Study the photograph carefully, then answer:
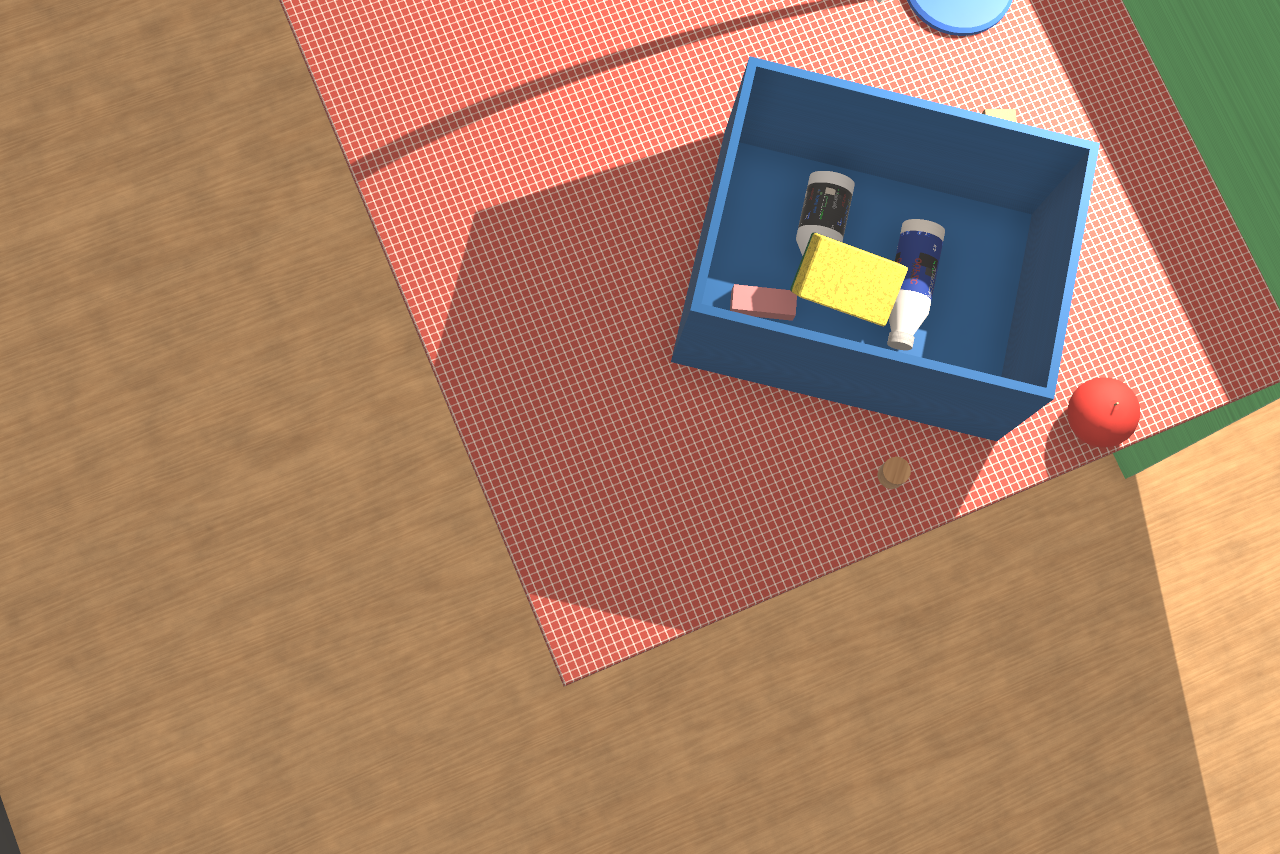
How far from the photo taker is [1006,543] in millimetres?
2843

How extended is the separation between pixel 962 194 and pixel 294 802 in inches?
54.07

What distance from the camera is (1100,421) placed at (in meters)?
2.015

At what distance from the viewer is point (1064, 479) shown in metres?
2.874

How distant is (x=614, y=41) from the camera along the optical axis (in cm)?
214.6

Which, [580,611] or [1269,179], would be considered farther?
[1269,179]

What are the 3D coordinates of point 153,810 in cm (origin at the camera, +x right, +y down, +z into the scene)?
(-74.0, 58.4, 265.1)

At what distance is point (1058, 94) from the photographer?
217.7cm

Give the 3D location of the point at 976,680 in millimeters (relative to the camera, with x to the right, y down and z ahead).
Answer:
(539, 406, 2791)

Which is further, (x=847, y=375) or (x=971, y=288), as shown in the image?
(x=971, y=288)

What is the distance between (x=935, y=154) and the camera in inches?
79.98

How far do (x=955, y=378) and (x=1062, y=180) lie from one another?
316 millimetres

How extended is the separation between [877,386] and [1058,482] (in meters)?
1.010

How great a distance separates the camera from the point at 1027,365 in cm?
197.1

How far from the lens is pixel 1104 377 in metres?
2.045

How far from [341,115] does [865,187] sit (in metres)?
0.641

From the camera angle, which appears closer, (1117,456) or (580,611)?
(580,611)
